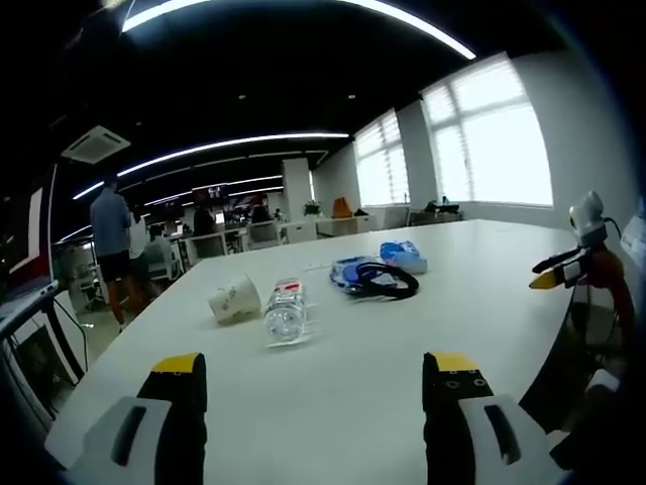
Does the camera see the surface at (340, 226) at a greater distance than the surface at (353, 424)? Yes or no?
yes
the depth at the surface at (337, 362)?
about 0.23 metres
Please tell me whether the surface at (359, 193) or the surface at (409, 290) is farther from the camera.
the surface at (359, 193)
